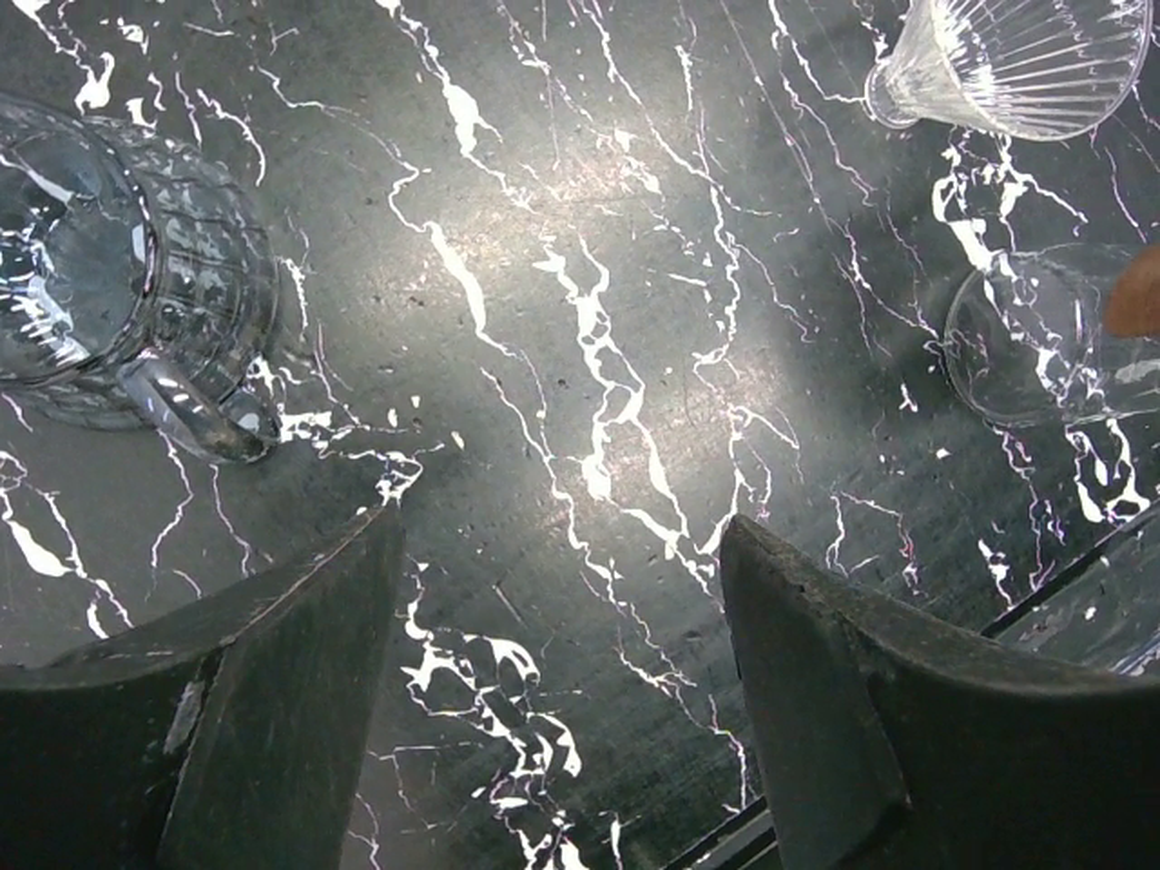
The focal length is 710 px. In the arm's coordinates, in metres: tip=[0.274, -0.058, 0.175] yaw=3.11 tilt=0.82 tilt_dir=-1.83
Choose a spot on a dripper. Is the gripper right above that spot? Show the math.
Dripper: pixel (1015, 64)
Going straight down, the gripper lands at: (476, 455)
Gap right in the picture ≈ 0.256 m
Gap up in the picture ≈ 0.184 m
Picture right, in the arm's axes = (cos(yaw), sin(yaw)) = (cos(3.11), sin(3.11)) = (-1.000, 0.032)
Picture up, in the arm's axes = (-sin(yaw), cos(yaw)) = (-0.032, -1.000)
Move = gap right * picture right + gap up * picture up = 0.256 * (-1.000, 0.032) + 0.184 * (-0.032, -1.000) = (-0.262, -0.176) m
Target = tip + move = (0.274, -0.058) + (-0.262, -0.176) = (0.012, -0.234) m
Distance to move = sqrt((-0.262)^2 + (-0.176)^2) = 0.316 m
Lined up (within 0.02 m)? 0.316 >= 0.02, so no
